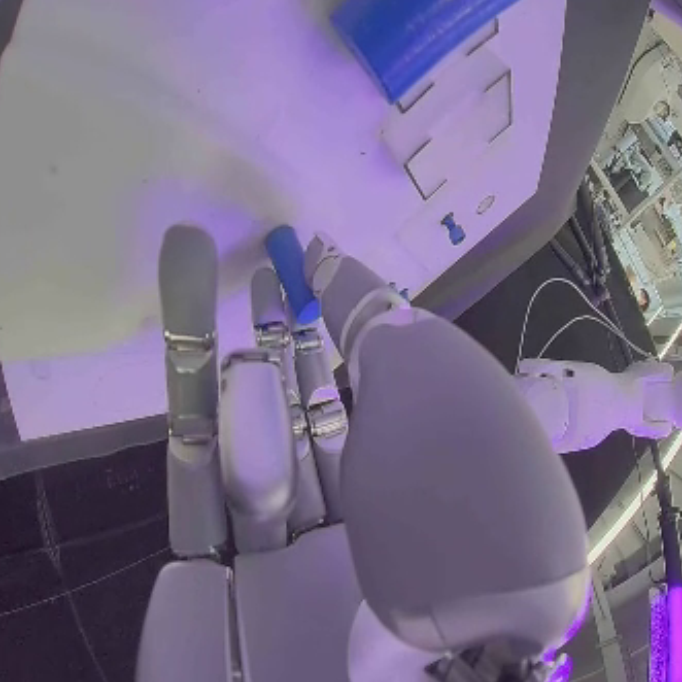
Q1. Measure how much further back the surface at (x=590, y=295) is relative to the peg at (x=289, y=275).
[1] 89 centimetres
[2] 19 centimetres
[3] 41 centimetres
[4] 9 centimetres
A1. 3

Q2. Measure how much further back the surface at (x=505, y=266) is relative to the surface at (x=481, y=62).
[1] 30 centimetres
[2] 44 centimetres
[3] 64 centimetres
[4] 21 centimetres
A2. 2

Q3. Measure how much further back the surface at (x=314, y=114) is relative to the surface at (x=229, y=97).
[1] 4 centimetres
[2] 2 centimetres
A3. 2

